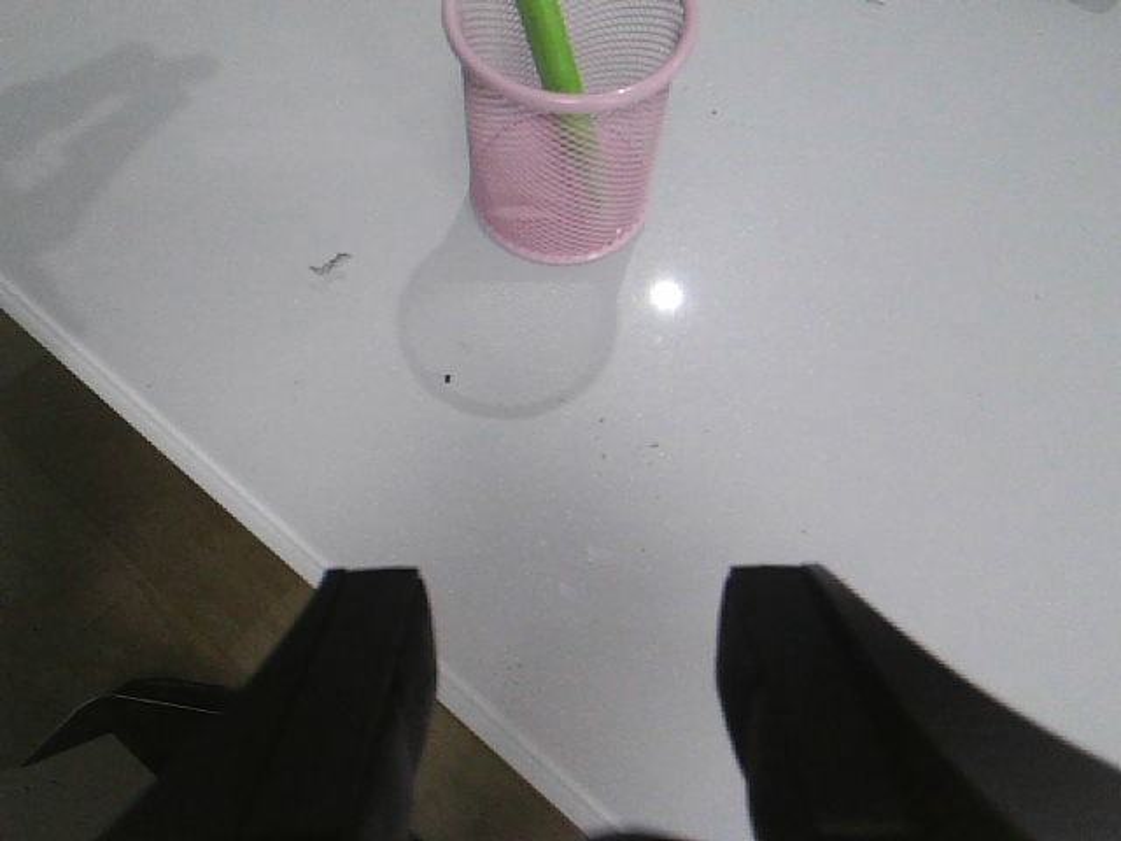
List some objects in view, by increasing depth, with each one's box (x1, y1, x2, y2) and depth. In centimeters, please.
1. green pen: [517, 0, 603, 207], 31.8 cm
2. pink mesh pen holder: [443, 0, 695, 263], 32.7 cm

